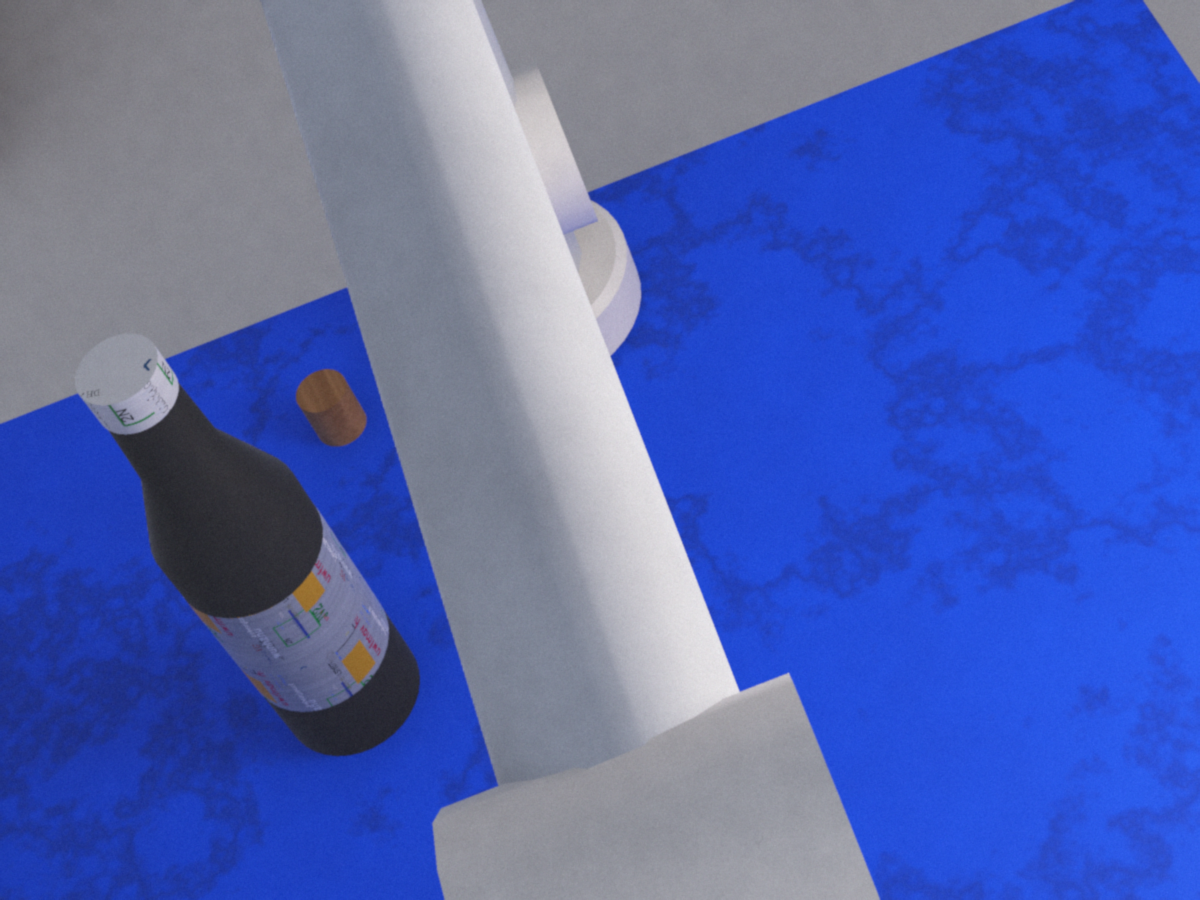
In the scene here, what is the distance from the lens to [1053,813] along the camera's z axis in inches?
30.94

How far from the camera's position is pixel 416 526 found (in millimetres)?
937

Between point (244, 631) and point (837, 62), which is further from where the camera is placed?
point (837, 62)

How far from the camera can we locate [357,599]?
0.828 metres

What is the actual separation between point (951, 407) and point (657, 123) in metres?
1.123

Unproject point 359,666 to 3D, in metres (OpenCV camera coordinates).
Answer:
(-0.095, 0.086, 0.839)

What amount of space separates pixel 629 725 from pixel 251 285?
161.3cm

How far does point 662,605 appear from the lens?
454 millimetres

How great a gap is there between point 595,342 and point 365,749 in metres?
0.410

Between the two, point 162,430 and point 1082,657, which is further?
point 1082,657

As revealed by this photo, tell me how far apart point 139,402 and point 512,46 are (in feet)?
4.715

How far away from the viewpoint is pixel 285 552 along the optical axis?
30.49 inches

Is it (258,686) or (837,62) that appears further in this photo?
(837,62)

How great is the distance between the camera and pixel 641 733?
0.432m

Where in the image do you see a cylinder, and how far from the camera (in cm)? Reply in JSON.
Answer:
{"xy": [331, 407], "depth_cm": 95.2}

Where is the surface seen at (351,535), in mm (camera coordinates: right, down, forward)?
(-110, 38, 943)

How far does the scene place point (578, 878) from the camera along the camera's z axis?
41.0 cm

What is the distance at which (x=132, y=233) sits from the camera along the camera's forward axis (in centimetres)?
207.9
